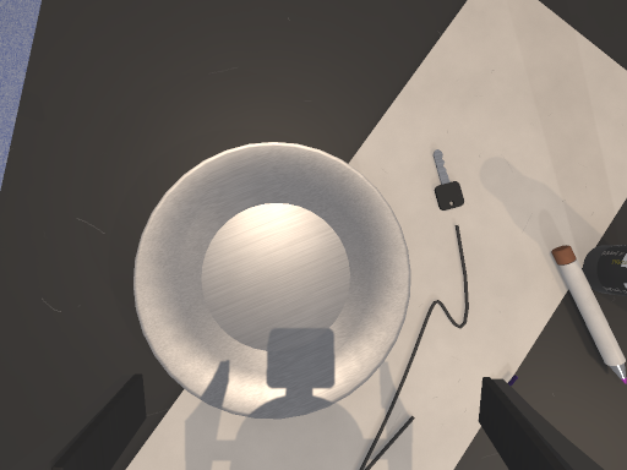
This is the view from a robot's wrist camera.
Comparing the key with the spot at pixel (x=587, y=75), the fingertips are nearer to the key.
The along-axis distance from the fingertips to the marker works out to 8.2 inches.
The plate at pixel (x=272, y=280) has a depth from the camera of 12.0 inches.
From the end effector fingertips to the spot at pixel (x=129, y=253) it is 9.8 inches.
The approach-axis offset between the TCP and the spot at pixel (x=463, y=284) is 8.5 inches.
Relative to my fingers, the marker is on my right.
Relative to my fingers, the plate is on my left.
